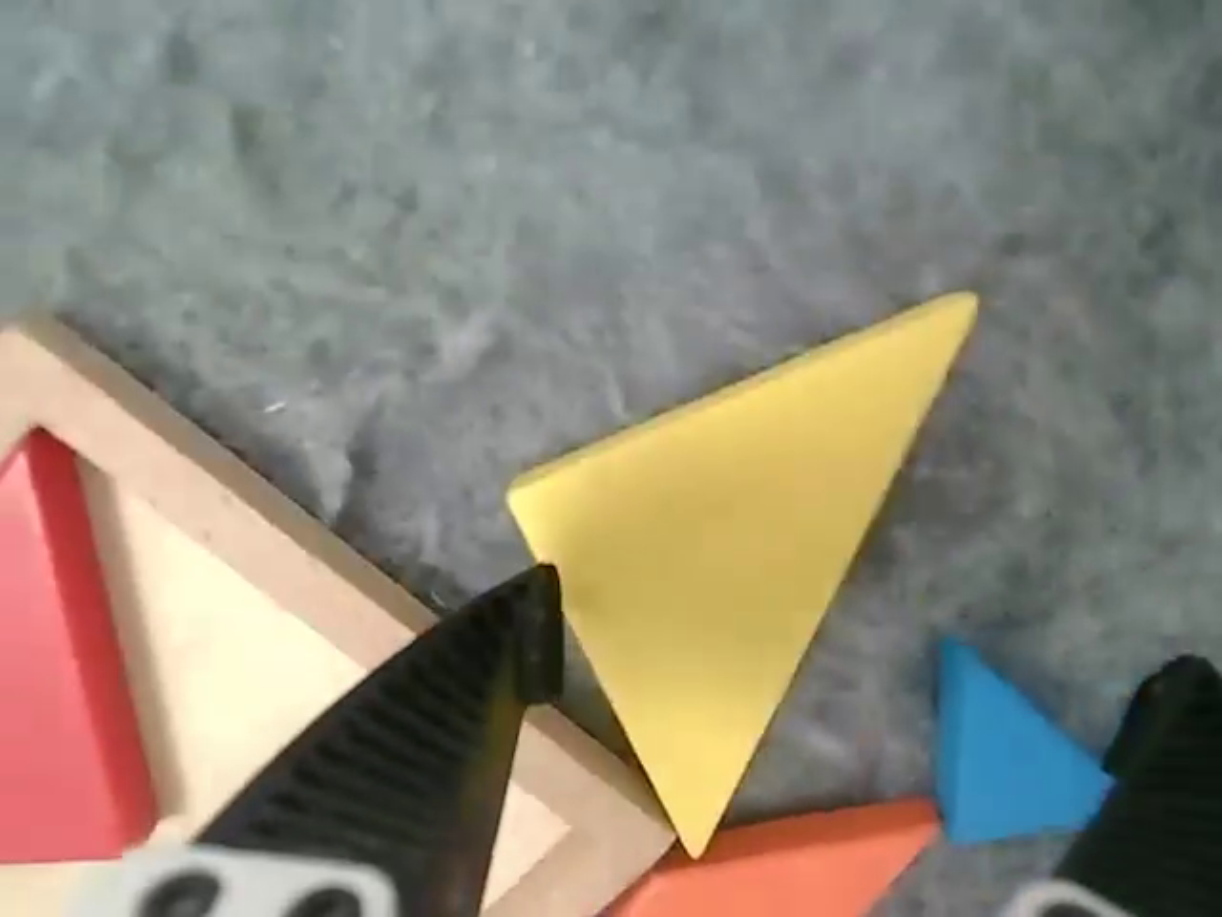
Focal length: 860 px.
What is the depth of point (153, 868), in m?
0.072
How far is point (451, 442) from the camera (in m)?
0.129
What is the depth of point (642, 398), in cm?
12.8
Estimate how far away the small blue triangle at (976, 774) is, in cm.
14.5
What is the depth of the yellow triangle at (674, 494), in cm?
13.0
